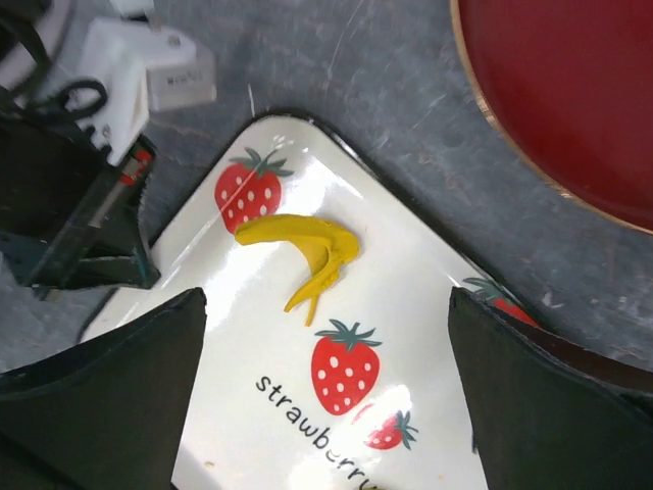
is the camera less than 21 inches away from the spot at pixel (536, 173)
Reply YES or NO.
YES.
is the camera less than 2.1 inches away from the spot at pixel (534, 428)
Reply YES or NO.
NO.
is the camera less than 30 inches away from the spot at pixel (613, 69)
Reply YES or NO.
YES.
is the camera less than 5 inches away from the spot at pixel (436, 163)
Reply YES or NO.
NO.
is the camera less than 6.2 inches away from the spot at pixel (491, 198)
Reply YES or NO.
NO.
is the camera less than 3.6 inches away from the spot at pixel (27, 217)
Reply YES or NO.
NO.
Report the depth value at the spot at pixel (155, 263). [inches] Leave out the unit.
12.4
